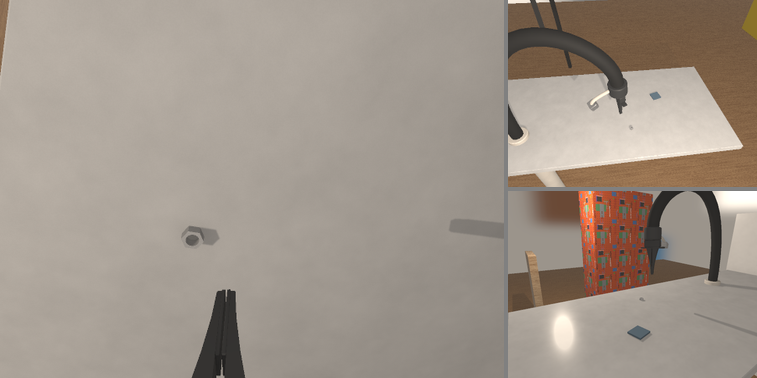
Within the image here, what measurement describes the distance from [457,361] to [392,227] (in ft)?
0.769

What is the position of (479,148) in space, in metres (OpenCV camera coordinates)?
(0.183, -0.032, 0.249)

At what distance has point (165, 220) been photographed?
25.0 centimetres

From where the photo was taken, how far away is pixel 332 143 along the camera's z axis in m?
0.234

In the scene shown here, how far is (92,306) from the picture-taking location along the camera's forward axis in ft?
0.921

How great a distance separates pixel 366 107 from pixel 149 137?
0.158 metres

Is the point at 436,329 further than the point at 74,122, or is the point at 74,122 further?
the point at 436,329

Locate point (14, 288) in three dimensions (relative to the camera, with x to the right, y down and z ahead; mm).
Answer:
(-204, 86, 264)

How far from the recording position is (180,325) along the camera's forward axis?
0.302 meters

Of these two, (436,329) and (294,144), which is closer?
(294,144)

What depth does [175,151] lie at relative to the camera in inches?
8.87

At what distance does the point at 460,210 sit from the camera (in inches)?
10.79

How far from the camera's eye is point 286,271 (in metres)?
0.285

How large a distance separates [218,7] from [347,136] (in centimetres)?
12.5

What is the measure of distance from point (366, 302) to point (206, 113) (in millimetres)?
244

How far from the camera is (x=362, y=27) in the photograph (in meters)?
0.202

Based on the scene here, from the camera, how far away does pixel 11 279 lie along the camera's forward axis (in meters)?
0.259

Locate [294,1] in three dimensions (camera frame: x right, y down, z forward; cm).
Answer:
(2.6, -11.6, 19.1)

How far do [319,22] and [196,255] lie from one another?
0.201 m

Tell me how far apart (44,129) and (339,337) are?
332 millimetres
